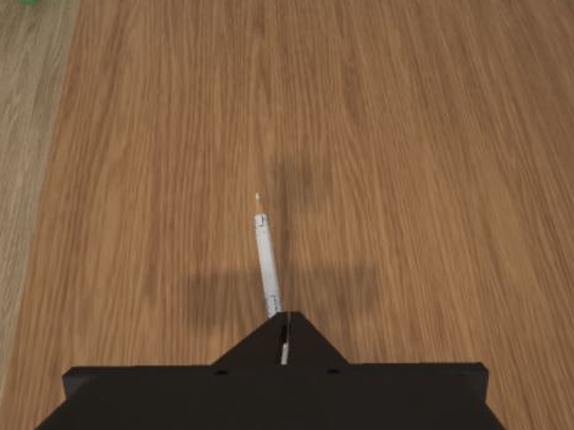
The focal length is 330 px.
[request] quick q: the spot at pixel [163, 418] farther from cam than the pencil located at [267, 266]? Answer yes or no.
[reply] No
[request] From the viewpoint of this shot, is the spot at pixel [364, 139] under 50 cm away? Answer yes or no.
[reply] Yes
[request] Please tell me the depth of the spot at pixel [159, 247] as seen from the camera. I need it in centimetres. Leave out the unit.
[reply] 25.0
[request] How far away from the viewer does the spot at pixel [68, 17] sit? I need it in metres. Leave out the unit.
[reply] 1.368
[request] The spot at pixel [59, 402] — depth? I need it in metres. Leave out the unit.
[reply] 0.203
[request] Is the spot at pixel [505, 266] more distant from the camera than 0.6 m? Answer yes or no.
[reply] No
